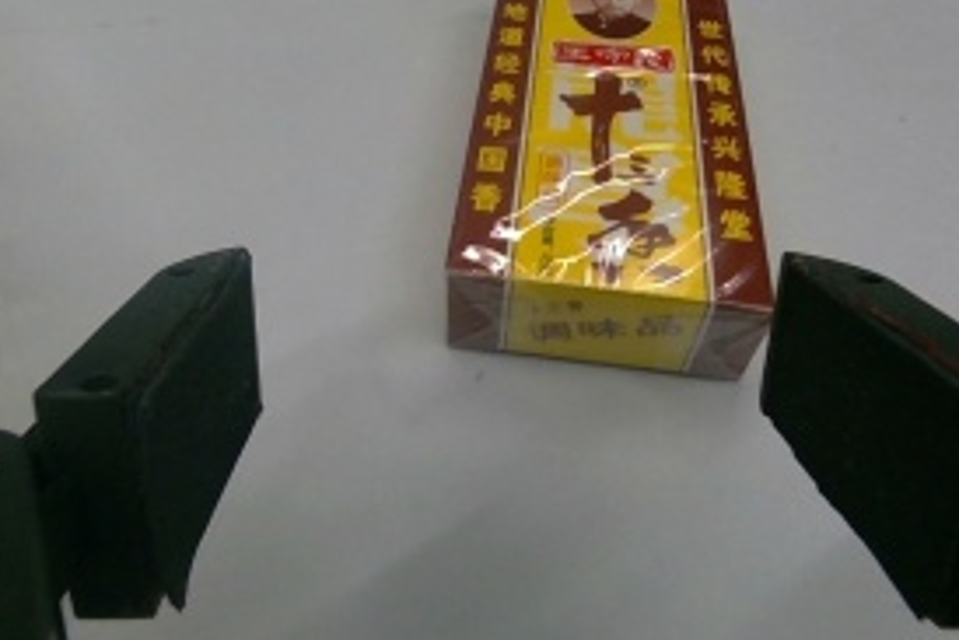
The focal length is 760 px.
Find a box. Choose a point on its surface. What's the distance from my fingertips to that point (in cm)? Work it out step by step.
Where the fingertips would meet: at (502, 306), depth ≈ 11.4 cm
Box: at (603, 246), depth ≈ 14.1 cm
Forward = object depth - fingertip depth = 14.1 - 11.4 = 2.7 cm
Right of the fingertips ≈ 2.1 cm
Down from the fingertips ≈ -0.9 cm
Straight-line distance = √(forward² + right² + down²) = √(2.7² + 2.1² + (-0.9)²) = 3.5 cm
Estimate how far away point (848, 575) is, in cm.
12.8
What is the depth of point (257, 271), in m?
0.17
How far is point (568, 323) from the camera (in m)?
0.14
